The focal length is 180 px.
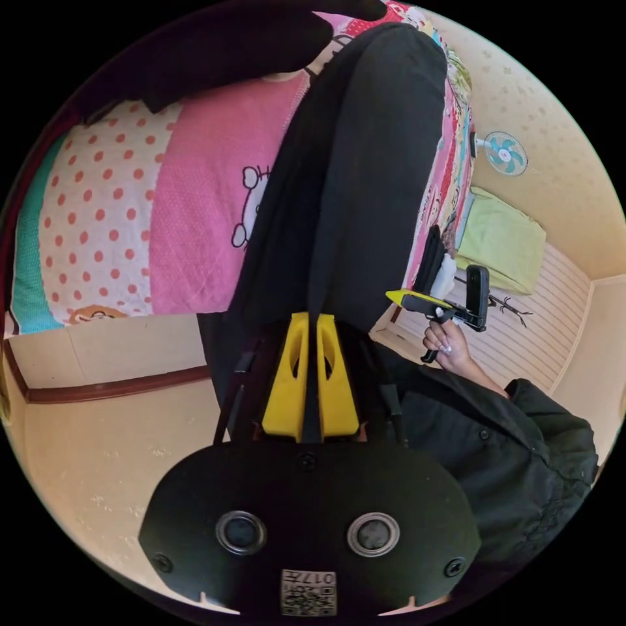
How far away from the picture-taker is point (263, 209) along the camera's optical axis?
0.165 m

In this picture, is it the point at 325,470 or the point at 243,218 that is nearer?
the point at 325,470

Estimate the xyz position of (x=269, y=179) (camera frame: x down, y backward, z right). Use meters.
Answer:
(-0.144, -0.152, -0.046)

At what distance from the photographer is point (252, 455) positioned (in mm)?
47

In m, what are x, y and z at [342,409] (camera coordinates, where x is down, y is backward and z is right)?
(0.036, -0.068, 0.011)

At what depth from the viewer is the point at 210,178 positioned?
11.8cm

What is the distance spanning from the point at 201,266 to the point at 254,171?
0.109m

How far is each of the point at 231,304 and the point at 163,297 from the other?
8.3 centimetres

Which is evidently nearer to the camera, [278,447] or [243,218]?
[278,447]

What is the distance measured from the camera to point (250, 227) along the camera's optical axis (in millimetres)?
169

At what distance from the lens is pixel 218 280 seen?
0.181 meters

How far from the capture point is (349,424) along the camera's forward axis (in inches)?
2.50

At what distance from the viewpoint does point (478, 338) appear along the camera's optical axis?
2.022 m

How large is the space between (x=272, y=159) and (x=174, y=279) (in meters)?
0.158

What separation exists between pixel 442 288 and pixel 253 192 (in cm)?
108.6

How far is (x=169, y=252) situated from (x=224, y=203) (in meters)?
0.069

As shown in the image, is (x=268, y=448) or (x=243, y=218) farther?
(x=243, y=218)

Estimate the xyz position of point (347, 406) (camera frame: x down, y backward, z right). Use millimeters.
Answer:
(35, -69, 13)

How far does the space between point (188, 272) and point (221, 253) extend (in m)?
0.038

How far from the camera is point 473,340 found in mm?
2086

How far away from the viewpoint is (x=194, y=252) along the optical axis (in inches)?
5.77
